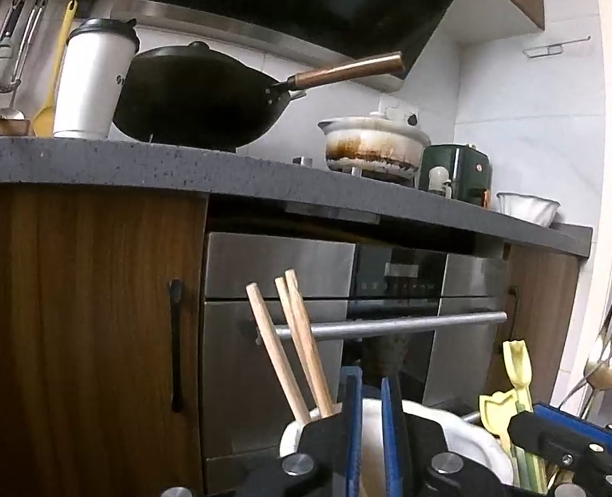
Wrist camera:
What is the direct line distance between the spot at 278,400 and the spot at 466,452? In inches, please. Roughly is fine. 15 in
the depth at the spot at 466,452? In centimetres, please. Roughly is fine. 13 cm
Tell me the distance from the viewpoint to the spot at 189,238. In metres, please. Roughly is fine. 0.41 m
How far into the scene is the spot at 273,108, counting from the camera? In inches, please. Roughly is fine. 25 in
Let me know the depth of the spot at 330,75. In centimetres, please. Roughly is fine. 55 cm
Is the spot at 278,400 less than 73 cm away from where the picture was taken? yes
